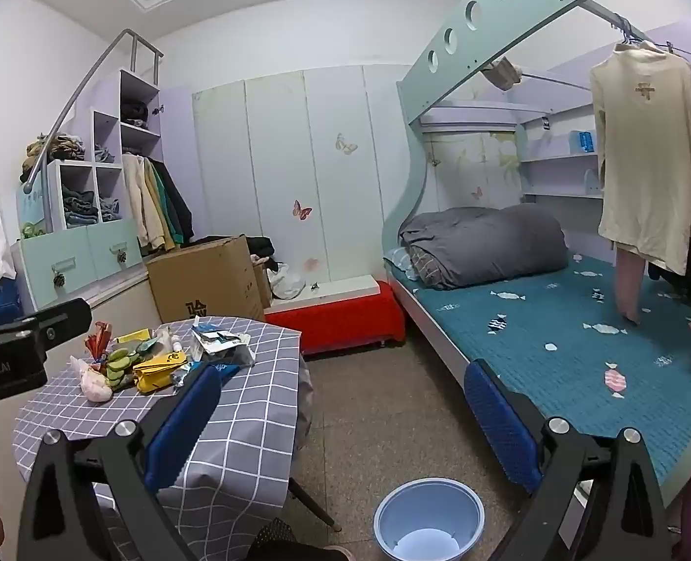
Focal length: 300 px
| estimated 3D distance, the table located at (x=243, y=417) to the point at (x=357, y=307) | 5 ft |
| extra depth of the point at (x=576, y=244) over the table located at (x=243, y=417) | 4 ft |
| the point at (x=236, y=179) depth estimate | 6 ft |
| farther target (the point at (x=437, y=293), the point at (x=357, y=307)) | the point at (x=357, y=307) |
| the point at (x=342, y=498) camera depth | 3 ft |
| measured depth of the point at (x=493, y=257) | 4 ft |
